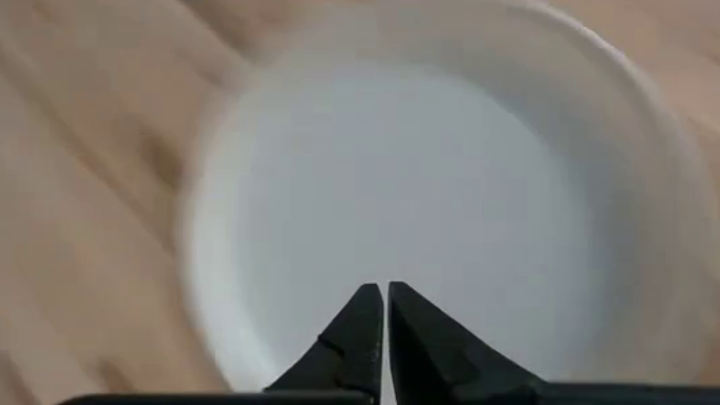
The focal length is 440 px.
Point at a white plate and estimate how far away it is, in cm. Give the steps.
Position in the image: (451, 152)
Edges: (186, 196), (706, 184)
Size in pixels = √((706 - 186)² + (196 - 184)²) = 520 px
Real size ≈ 20.5 cm
Distance from the camera = focal length · real size / size in pixels = 440 · 20.5 / 520 = 17.3 cm
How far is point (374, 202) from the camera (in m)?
0.18
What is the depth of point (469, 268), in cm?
16.5
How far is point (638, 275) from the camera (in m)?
0.14
